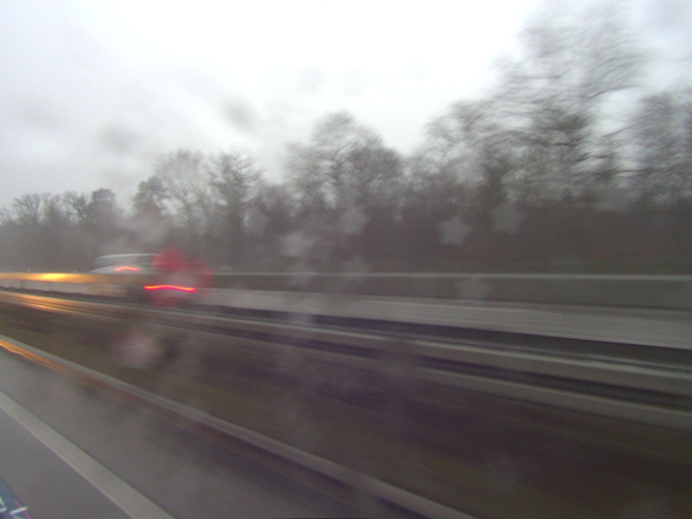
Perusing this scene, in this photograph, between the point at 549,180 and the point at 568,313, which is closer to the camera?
the point at 568,313

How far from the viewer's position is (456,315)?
350 cm

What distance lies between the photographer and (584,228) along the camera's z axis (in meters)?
29.9

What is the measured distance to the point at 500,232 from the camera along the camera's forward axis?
97.9 feet

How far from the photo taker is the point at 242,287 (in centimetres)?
517

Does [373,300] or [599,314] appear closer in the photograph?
[599,314]

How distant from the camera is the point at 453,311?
3.69 m

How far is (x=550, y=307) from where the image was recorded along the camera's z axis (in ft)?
9.94

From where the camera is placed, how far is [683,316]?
260cm

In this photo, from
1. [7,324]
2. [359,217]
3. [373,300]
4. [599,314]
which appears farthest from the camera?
[359,217]

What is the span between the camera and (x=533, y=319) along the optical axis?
326 cm

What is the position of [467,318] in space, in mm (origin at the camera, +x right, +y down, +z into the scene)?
(970, 464, 3519)

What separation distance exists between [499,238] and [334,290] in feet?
90.7

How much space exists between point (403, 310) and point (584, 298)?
4.51ft

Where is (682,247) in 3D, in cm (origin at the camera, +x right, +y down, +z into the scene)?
(195, -7, 260)

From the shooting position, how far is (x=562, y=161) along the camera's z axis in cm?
2520

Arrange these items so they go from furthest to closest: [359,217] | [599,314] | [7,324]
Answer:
[359,217]
[7,324]
[599,314]

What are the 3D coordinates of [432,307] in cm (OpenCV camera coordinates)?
(71, 39, 360)

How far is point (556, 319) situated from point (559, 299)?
0.79 ft

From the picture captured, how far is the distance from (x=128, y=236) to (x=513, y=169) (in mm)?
68283

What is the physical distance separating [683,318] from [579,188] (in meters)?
30.7

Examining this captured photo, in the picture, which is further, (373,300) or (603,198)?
(603,198)

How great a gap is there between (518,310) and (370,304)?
1280 millimetres
